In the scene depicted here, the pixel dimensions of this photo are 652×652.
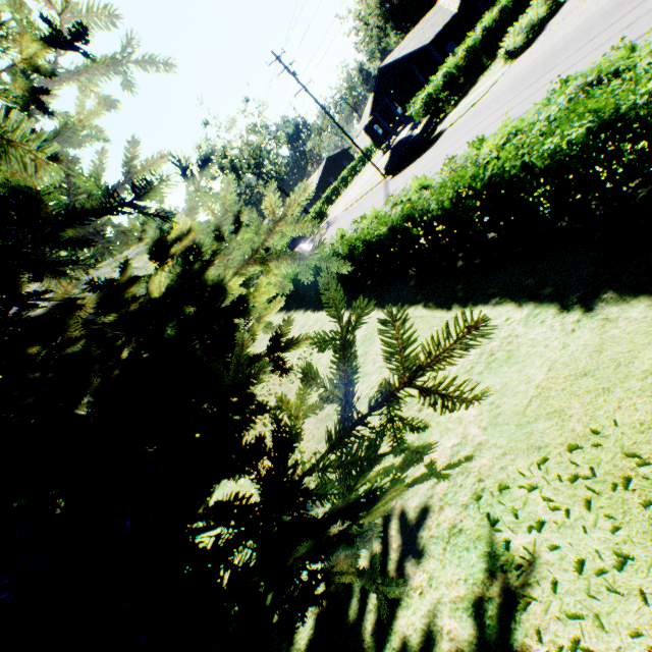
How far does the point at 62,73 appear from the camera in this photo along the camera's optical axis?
3.63 metres

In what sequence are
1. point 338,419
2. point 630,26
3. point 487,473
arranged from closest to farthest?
point 338,419 → point 487,473 → point 630,26

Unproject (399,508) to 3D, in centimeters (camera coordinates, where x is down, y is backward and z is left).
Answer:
(225, -401, -91)

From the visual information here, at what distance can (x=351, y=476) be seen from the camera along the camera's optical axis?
64.6 inches

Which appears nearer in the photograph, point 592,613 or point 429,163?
point 592,613

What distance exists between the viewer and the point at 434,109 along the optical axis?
24031mm

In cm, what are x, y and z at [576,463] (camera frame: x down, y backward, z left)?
(120, -285, -219)

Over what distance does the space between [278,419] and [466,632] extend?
260 cm

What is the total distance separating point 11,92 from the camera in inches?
116

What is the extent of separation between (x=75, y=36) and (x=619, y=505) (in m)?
6.43

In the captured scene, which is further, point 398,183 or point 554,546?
point 398,183

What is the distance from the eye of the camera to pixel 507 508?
3074mm

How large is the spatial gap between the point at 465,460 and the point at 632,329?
105 inches

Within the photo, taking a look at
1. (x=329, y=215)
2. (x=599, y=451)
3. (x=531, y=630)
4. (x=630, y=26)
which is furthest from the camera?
(x=329, y=215)

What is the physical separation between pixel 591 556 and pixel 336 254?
8954 mm

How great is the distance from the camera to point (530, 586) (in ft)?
8.45

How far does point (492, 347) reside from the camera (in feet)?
15.2

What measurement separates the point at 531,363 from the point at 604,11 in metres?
14.9

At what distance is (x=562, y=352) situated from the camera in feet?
12.2

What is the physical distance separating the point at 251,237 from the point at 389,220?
3852 mm

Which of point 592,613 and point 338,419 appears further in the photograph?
point 592,613

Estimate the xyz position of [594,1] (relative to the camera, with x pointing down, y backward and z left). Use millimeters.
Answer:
(-12651, -12711, -10467)

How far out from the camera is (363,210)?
2419 centimetres
